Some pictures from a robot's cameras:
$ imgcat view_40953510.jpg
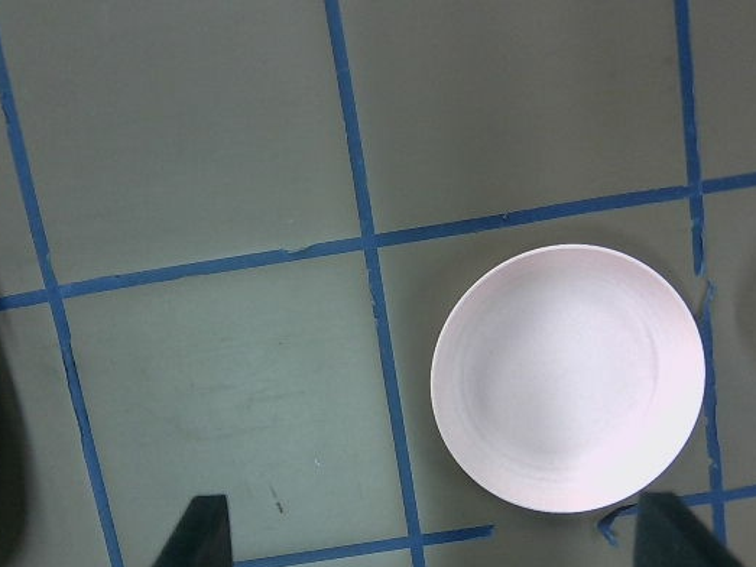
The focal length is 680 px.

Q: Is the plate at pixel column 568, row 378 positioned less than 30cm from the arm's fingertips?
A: No
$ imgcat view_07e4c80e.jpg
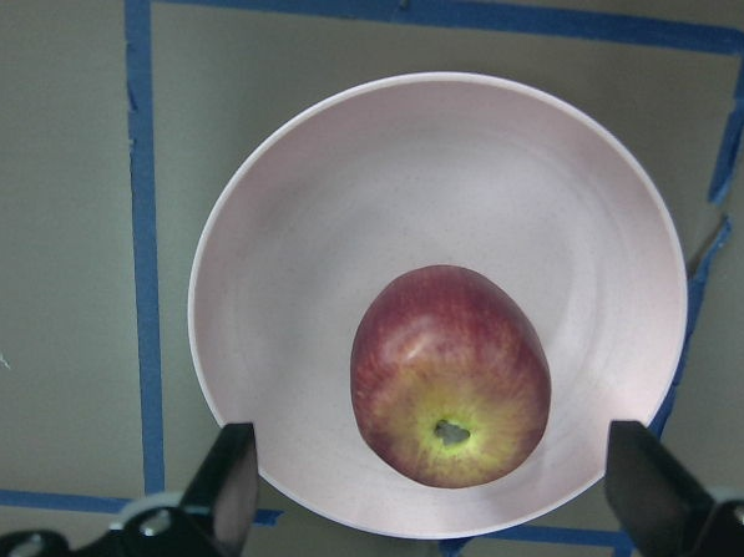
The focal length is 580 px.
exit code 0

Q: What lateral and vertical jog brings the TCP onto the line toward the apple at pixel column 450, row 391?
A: Right by 0.8cm, up by 0.4cm
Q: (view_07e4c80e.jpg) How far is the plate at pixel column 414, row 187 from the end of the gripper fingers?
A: Approx. 11.1cm
